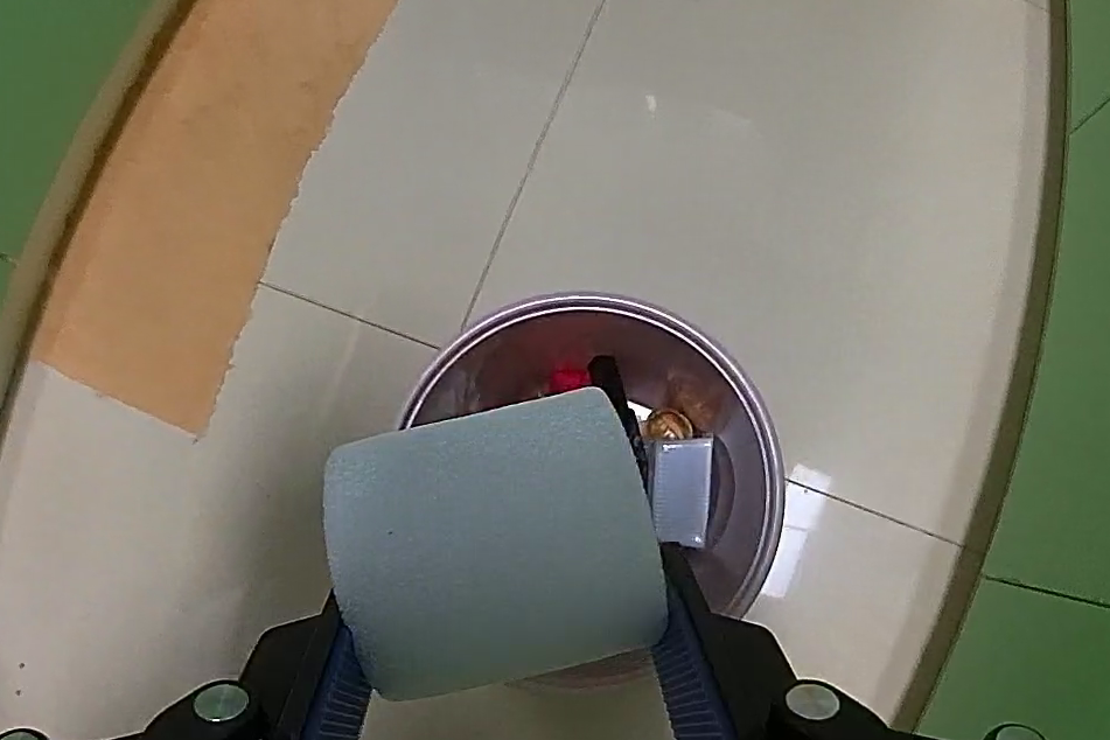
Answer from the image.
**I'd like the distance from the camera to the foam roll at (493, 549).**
That's 9.8 centimetres.

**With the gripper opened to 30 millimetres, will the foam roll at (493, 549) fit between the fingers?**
no

